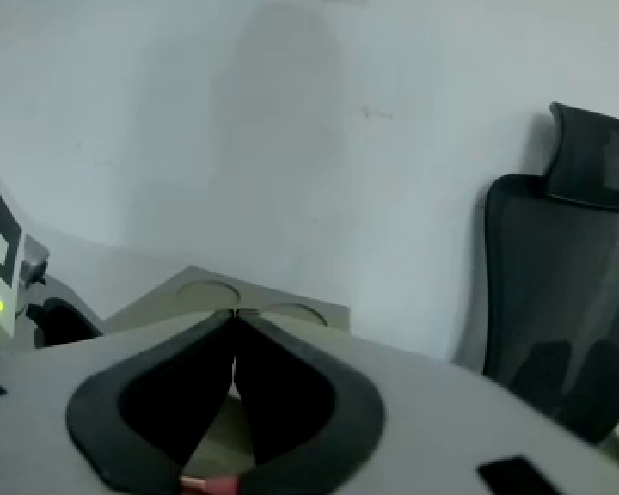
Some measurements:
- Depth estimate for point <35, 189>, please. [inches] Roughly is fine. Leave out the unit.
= 15
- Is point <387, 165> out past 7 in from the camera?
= Yes
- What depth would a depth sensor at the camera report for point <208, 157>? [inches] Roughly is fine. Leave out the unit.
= 16
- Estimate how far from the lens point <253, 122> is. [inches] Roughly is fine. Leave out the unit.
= 15
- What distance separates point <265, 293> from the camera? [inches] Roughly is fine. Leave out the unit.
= 14
